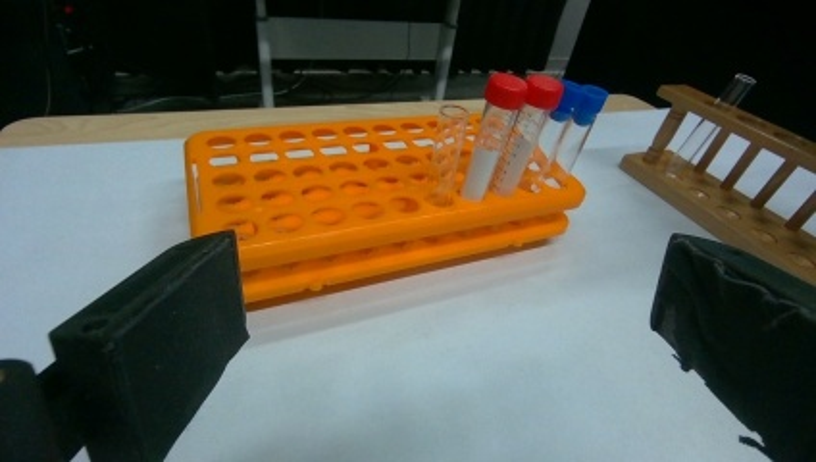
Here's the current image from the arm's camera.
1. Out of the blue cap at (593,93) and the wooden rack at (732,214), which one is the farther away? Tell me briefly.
That would be the wooden rack.
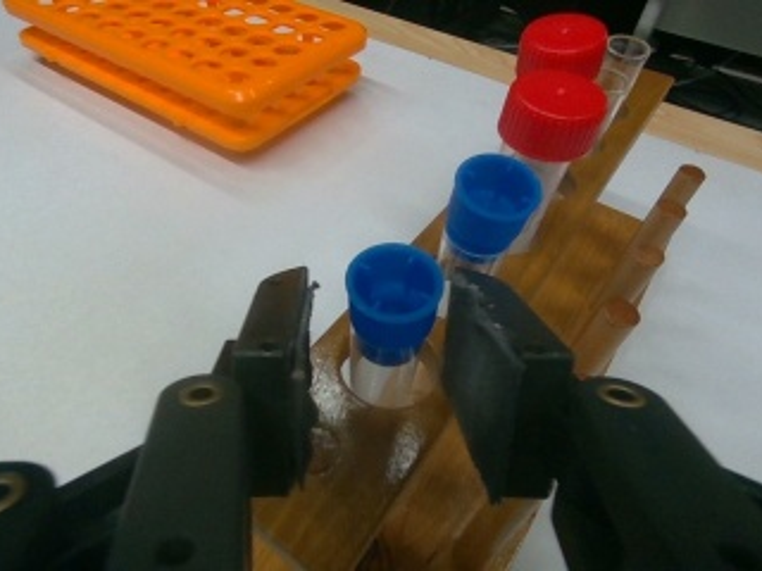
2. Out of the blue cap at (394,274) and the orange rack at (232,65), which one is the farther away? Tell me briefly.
That would be the orange rack.
